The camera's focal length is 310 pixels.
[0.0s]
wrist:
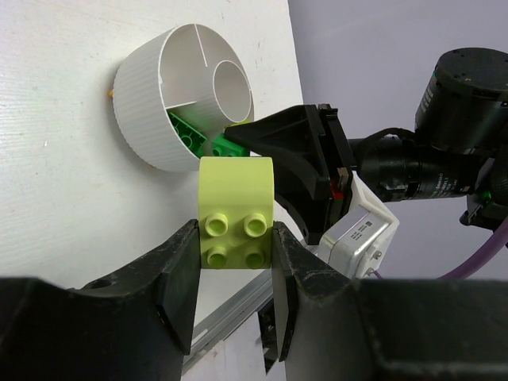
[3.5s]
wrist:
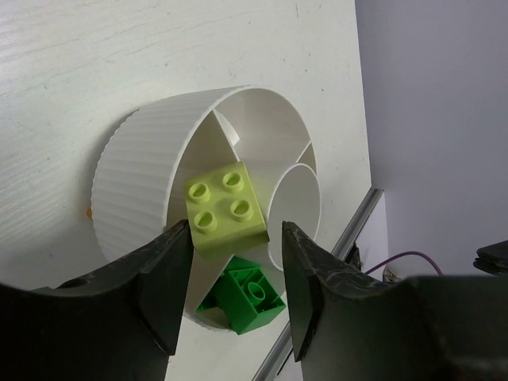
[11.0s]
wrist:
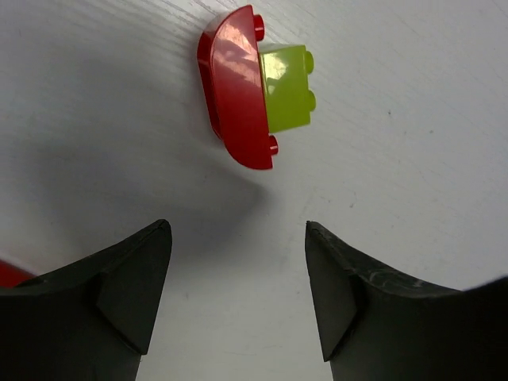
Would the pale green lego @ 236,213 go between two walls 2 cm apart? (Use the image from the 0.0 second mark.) no
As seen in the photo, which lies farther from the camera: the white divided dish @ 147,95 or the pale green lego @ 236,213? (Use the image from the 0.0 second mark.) The white divided dish is further away.
